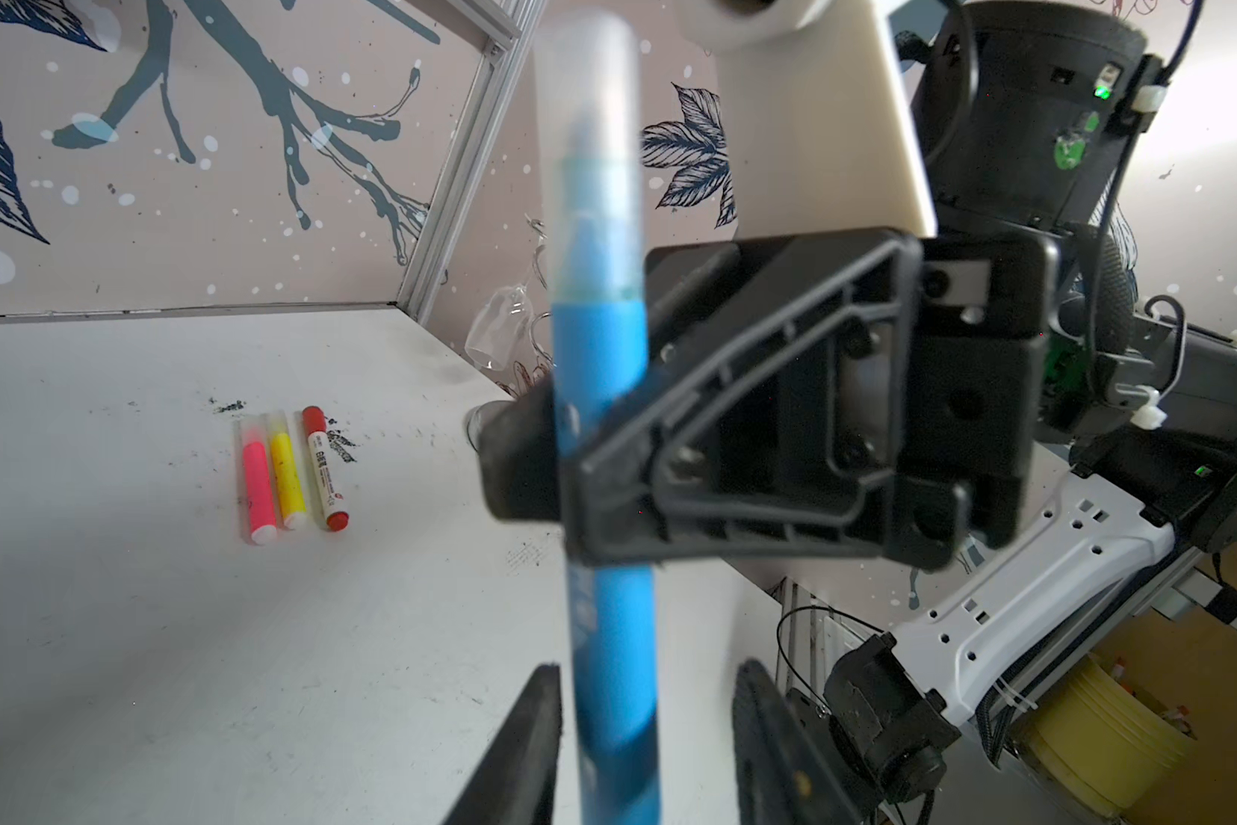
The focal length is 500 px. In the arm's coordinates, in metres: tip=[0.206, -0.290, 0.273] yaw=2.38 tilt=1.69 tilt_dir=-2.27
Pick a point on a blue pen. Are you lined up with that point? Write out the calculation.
Blue pen: at (603, 357)
Going straight down, the gripper lands at: (645, 679)
Gap right in the image ≈ -0.033 m
Gap up in the image ≈ -0.002 m
Image right, in the arm's axes = (cos(yaw), sin(yaw)) = (cos(2.38), sin(2.38)) = (-0.724, 0.690)
Image up, in the arm's axes = (-sin(yaw), cos(yaw)) = (-0.690, -0.724)
Move = gap right × image right + gap up × image up = -0.033 × (-0.724, 0.690) + (-0.002) × (-0.690, -0.724) = (0.025, -0.021) m
New position = tip + move = (0.206, -0.290) + (0.025, -0.021) = (0.231, -0.311) m
Length of the move = √(0.025² + (-0.021)²) = 0.033 m
Lined up (within 0.02 m)? 0.033 ≥ 0.02, so no
